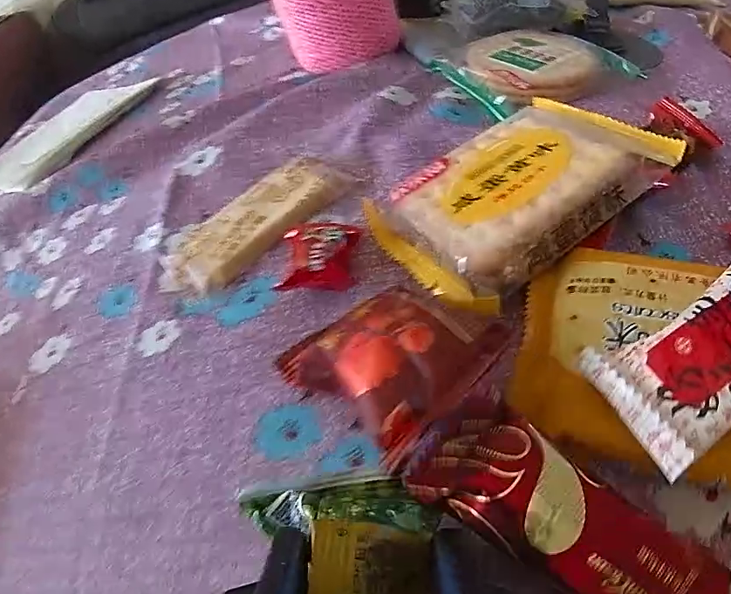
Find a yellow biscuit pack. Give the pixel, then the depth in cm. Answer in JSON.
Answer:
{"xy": [515, 208], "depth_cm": 16.7}

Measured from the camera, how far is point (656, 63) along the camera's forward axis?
28.0 centimetres

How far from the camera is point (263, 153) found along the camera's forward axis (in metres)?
0.28

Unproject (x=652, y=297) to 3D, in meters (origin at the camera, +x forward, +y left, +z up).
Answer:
(0.142, -0.083, 0.003)

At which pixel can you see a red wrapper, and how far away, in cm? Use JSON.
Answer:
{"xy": [570, 548], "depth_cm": 9.6}

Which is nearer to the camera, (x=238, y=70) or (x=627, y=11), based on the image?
(x=627, y=11)

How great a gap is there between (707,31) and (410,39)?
0.21 m

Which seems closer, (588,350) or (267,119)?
(588,350)

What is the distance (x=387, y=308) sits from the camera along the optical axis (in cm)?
13.7

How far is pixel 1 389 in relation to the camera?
0.724 feet

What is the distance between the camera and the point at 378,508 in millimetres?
104

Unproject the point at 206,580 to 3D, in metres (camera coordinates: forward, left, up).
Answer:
(0.134, 0.047, -0.080)

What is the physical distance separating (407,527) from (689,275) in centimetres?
11.5

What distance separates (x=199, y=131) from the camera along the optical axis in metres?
0.32

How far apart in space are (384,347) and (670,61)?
292 millimetres

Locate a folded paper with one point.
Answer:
(71,137)

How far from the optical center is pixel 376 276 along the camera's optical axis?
19.9 cm

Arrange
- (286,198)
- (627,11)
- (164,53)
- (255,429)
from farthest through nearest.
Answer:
(164,53) > (627,11) > (286,198) > (255,429)

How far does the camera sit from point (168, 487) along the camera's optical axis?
0.522 ft

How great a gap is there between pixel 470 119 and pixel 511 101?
0.079ft
